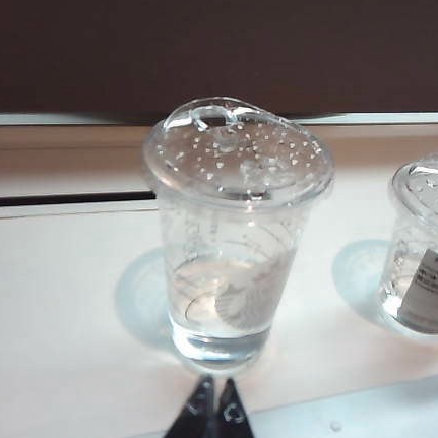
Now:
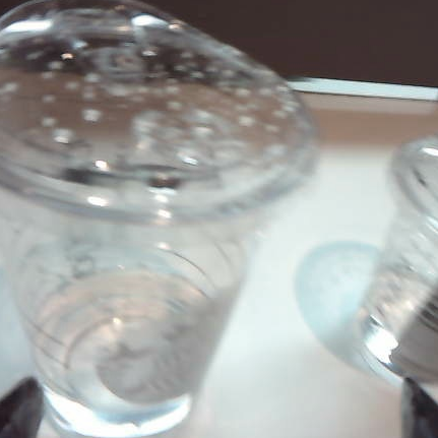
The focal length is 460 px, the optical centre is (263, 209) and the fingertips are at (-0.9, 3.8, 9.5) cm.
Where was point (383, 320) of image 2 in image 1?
[394, 289]
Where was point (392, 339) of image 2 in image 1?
[400, 300]
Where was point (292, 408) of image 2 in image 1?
[330, 348]
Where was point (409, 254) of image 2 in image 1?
[405, 240]
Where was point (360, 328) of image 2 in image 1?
[380, 298]
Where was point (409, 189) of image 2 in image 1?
[403, 197]
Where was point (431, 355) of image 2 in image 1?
[427, 308]
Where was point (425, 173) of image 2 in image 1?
[414, 184]
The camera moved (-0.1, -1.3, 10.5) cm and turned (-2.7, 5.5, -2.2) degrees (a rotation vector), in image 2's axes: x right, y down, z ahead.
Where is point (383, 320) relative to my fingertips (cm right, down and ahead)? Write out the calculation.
In image 1: (394, 289)
Lens distortion: small
Without the rotation = (394, 289) rotated by (2.7, -5.5, 2.2) degrees = (344, 269)
Parallax in y = 269 - 320 = -51 px
Pixels from centre = 269 - 209 = 60 px
Depth = (focal length * move down - pixels from centre * move ahead) / parallax = (460 * (-1.3) - 60 * 10.5) / (-51) = (-598 - 630) / (-51) = -1228 / (-51) = 24.1 cm
Right of the camera = (x - centre x) * depth / focal length = (383 - 263) * 24.1 / 460 = 6.3 cm
Down from the camera = (y - centre y) * depth / focal length = (320 - 209) * 24.1 / 460 = 5.8 cm
Offset = (right, down, depth) - fingertips = (6.3, 5.8, 24.1) - (-0.9, 3.8, 9.5) = (7.2, 2.0, 14.6) cm
Between the fingers? no
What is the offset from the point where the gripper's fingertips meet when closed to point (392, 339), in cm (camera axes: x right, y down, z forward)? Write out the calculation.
In image 1: (400, 300)
Lens distortion: small
Without the rotation = (400, 300) rotated by (2.7, -5.5, 2.2) degrees = (349, 280)
Parallax in y = 280 - 339 = -59 px
Pixels from centre = 280 - 209 = 71 px
Depth = (focal length * move down - pixels from centre * move ahead) / parallax = (460 * (-1.3) - 71 * 10.5) / (-59) = (-598 - 745.5) / (-59) = -1343.5 / (-59) = 22.8 cm
Right of the camera = (x - centre x) * depth / focal length = (392 - 263) * 22.8 / 460 = 6.4 cm
Down from the camera = (y - centre y) * depth / focal length = (339 - 209) * 22.8 / 460 = 6.4 cm
Offset = (right, down, depth) - fingertips = (6.4, 6.4, 22.8) - (-0.9, 3.8, 9.5) = (7.3, 2.6, 13.3) cm
Between the fingers? no
